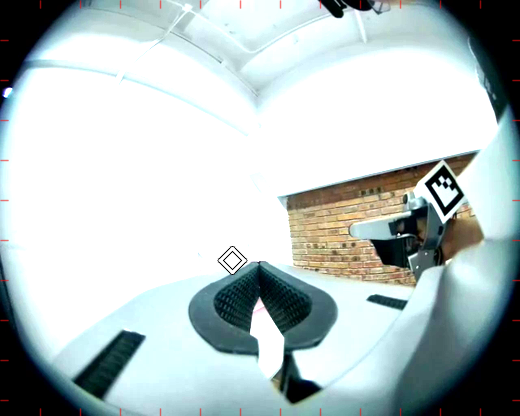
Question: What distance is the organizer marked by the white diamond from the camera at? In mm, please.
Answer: 669 mm

